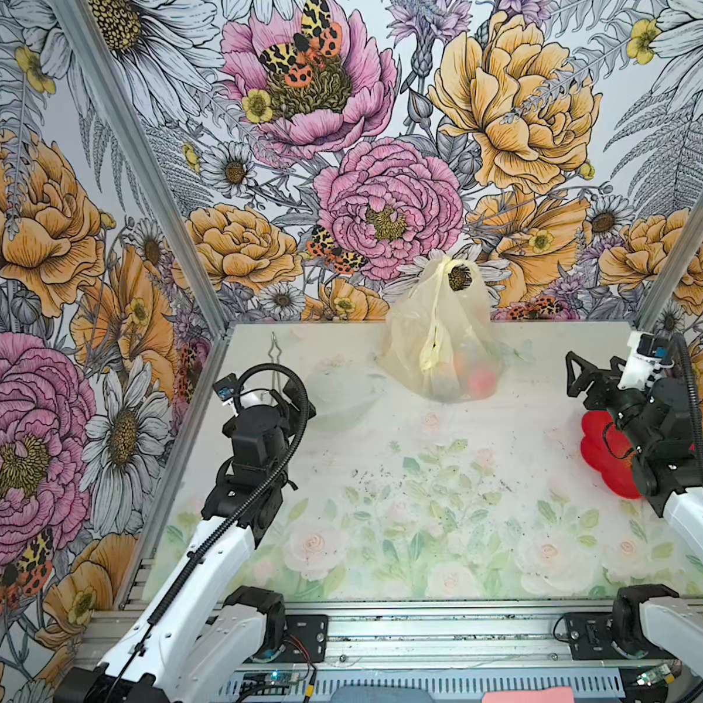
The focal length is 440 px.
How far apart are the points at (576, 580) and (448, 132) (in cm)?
90.0
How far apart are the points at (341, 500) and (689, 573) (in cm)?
67.7
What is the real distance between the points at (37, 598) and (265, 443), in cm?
45.0
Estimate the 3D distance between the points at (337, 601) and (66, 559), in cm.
44.8
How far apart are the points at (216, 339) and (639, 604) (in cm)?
116.1
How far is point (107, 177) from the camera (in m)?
0.819
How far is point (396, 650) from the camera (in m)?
0.750
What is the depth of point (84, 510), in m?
0.763
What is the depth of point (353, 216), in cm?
103.0
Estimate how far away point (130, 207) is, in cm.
89.4
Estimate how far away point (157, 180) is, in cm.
93.4
